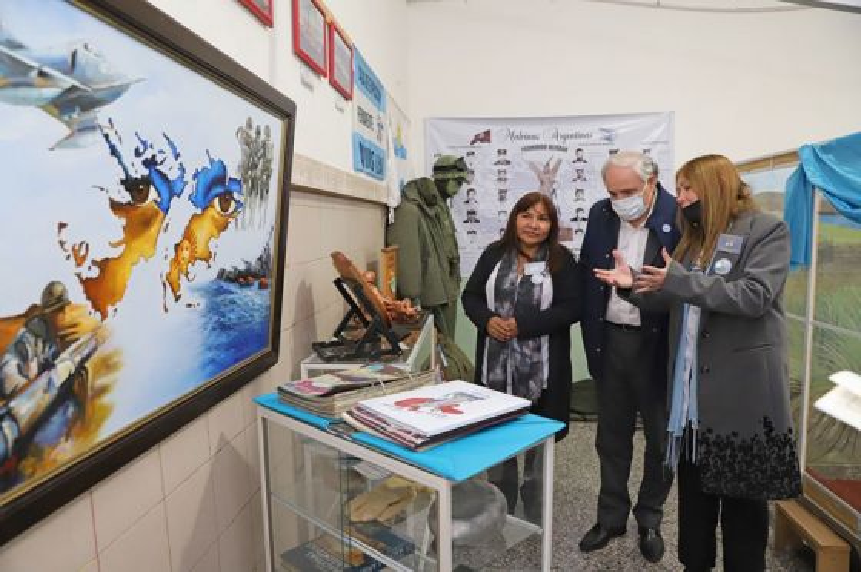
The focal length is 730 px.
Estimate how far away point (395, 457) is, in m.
1.840
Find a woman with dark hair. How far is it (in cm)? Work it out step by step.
Position in the image: (526, 325)
Edges: (526, 512), (529, 192)
Apparent size = √((529 − 526)² + (512 − 192)²) = 320 px
Actual size ≈ 140.6 cm
Depth = focal length × actual size / apparent size = 730 × 140.6 / 320 = 320.7 cm
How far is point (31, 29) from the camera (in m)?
1.395
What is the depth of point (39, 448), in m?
1.464
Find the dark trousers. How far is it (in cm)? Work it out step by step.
Position in the image: (618, 426)
Edges: (624, 525), (631, 331)
Apparent size = √((631 − 624)² + (525 − 331)²) = 194 px
Actual size ≈ 82.2 cm
Depth = focal length × actual size / apparent size = 730 × 82.2 / 194 = 309.3 cm
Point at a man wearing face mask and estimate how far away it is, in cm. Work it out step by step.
Position in the image: (628, 348)
Edges: (628, 151), (649, 560)
Apparent size = √((649 − 628)² + (560 − 151)²) = 410 px
Actual size ≈ 171.2 cm
Depth = focal length × actual size / apparent size = 730 × 171.2 / 410 = 304.8 cm
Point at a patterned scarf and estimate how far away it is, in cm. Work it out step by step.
Position in the image: (684, 391)
Edges: (674, 469), (694, 268)
Apparent size = √((694 − 674)² + (469 − 268)²) = 202 px
Actual size ≈ 70.5 cm
Depth = focal length × actual size / apparent size = 730 × 70.5 / 202 = 254.8 cm
